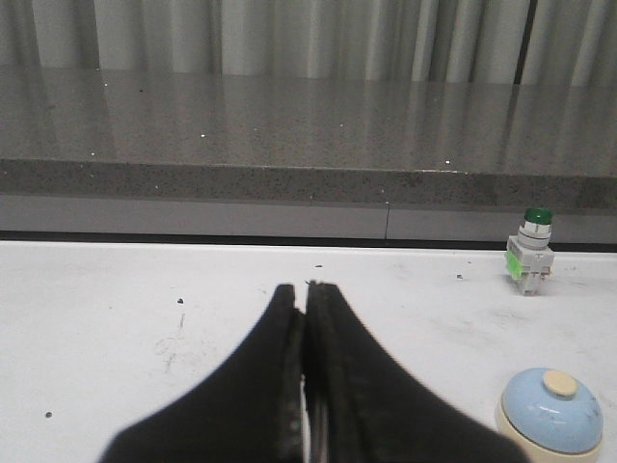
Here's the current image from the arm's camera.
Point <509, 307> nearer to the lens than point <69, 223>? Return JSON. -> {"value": true}
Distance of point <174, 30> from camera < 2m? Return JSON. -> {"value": true}
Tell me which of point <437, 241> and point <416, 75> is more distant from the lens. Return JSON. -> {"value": "point <416, 75>"}
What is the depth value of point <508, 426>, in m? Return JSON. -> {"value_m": 0.310}
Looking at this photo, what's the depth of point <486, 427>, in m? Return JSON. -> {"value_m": 0.063}
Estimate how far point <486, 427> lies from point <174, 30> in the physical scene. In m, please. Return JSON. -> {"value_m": 1.090}
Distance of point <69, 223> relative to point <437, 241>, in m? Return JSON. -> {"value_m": 0.418}
